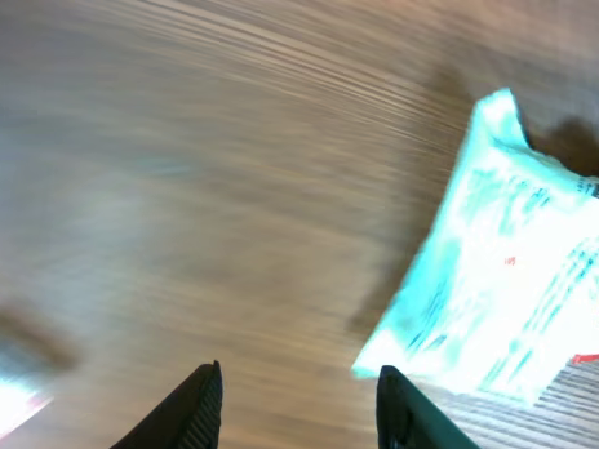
The camera is separated from the packet located at [548, 240] by 14.3 cm.
The TCP, moving up or down in the tool frame to center on the packet located at [548, 240], needs to go 0.9 cm up.
The lateral shift required before the jaws line up with the packet located at [548, 240] is 8.6 cm to the right.
